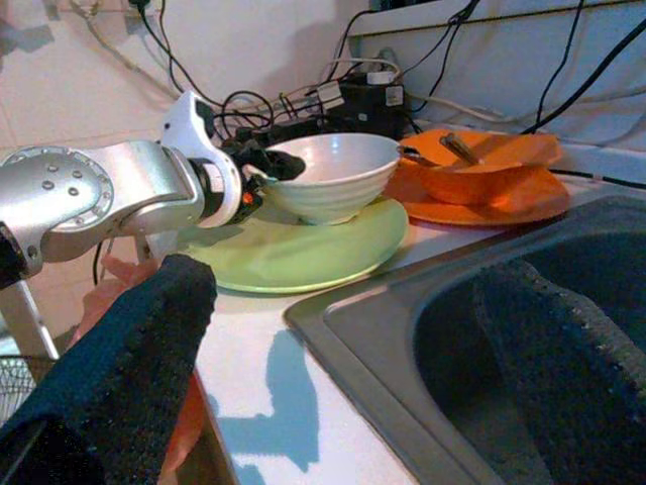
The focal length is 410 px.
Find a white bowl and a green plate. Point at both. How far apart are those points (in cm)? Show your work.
White bowl: at (350, 167), depth ≈ 45.7 cm
Green plate: at (273, 253), depth ≈ 37.1 cm
Difference in the image plane ≈ 12.1 cm
Depth difference = 45.7 − 37.1 = 8.6 cm
Straight-line distance = √(difference in the image plane² + depth difference²) = √(12.1² + 8.6²) = 14.8 cm
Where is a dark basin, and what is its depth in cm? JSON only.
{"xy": [398, 337], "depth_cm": 26.2}
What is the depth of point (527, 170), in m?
0.391
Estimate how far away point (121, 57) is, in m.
0.715
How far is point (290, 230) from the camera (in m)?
0.410
